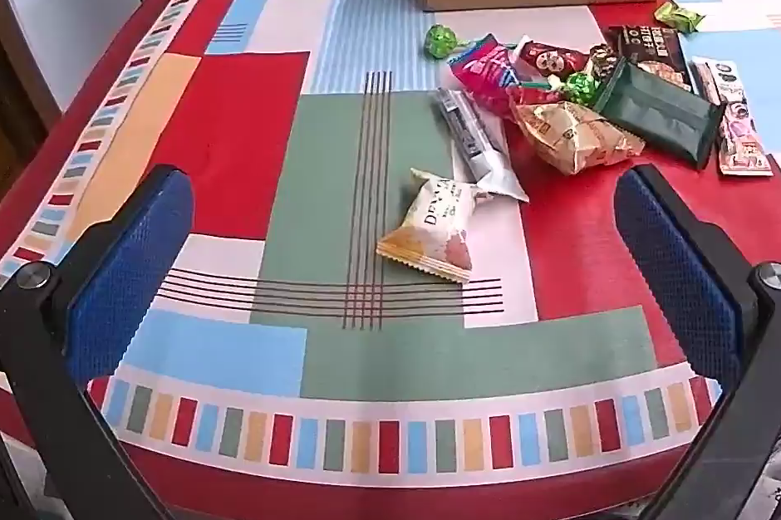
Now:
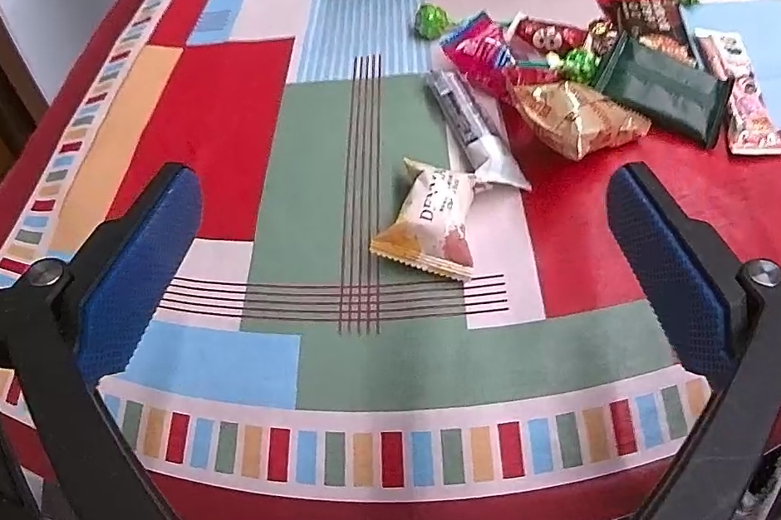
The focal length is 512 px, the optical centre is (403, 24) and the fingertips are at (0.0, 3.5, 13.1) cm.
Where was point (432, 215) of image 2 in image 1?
[435, 220]
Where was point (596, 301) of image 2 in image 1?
[586, 307]
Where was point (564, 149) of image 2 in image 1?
[561, 165]
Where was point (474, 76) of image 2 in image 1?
[479, 95]
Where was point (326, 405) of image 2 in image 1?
[328, 395]
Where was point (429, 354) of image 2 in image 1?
[427, 350]
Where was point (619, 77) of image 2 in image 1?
[616, 100]
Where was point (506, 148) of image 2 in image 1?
[507, 162]
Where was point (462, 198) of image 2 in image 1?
[464, 207]
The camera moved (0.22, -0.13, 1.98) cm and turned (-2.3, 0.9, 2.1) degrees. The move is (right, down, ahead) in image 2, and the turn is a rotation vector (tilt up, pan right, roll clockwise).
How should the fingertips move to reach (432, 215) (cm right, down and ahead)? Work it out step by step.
Same point in image 1: (435, 220)
Lens distortion: too large to triangulate
Estimated depth ≈ 22.8 cm
Right of the camera ≈ 1.3 cm
Down from the camera ≈ 9.0 cm
Offset = (right, down, depth) − fingertips = (1.3, 9.0, 22.8) − (0.0, 3.5, 13.1) = (1.3, 5.5, 9.7) cm
Would closing now pinch that exact spot? no
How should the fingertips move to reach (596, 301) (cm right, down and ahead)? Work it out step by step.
Same point in image 1: (586, 307)
Lens distortion: large, but it has little effect on this depth
With the camera's turn undone = (586, 307) rotated by (2.3, -0.9, -2.1) degrees = (583, 273)
Disparity in y = 273 − 301 = -28 px
Pixels from centre = 273 − 24 = 249 px
Depth = (focal length × move down − pixels from centre × move ahead) ÷ disparity = (512 × (-0.13) − 249 × 1.98) ÷ (-28) = (-66.56 − 493.02) ÷ (-28) = -559.58 ÷ (-28) = 20.0 cm
Right of the camera ≈ 9.0 cm
Down from the camera ≈ 12.9 cm
Offset = (right, down, depth) − fingertips = (9.0, 12.9, 20.0) − (0.0, 3.5, 13.1) = (9.0, 9.4, 6.9) cm
Would closing now pinch that exact spot? no
